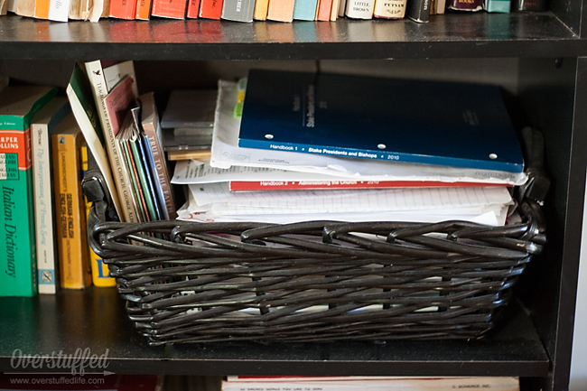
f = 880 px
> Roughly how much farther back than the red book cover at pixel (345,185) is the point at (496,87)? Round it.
Approximately 15 centimeters
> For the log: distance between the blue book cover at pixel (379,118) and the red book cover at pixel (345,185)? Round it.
Approximately 10 centimeters
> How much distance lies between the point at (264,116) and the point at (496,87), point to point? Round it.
Approximately 29 centimeters
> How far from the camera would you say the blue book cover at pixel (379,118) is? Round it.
Approximately 91 centimeters
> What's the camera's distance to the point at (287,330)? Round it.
Approximately 85 centimeters
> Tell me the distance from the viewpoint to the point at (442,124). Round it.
Approximately 91 centimeters
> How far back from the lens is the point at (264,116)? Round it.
Approximately 89 centimeters
